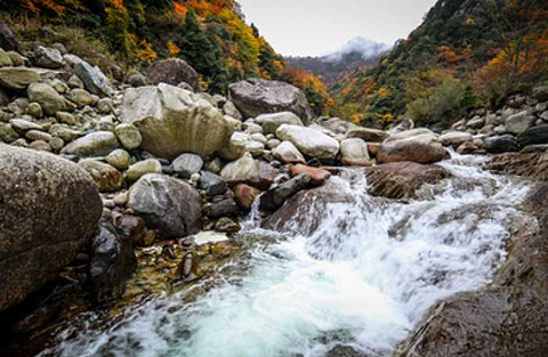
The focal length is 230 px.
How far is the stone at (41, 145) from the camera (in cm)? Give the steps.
Edges: (28, 145), (51, 147)
True span ≈ 35.7 cm
Span in pixels = √((51 − 28)² + (147 − 145)²) = 23 px
Depth = focal length × true span / span in pixels = 230 × 35.7 / 23 = 357.0 cm
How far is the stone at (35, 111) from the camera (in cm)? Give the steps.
Edges: (26, 110), (42, 110)
True span ≈ 27.0 cm
Span in pixels = 42 − 26 = 16 px
Depth = focal length × true span / span in pixels = 230 × 27.0 / 16 = 388.1 cm
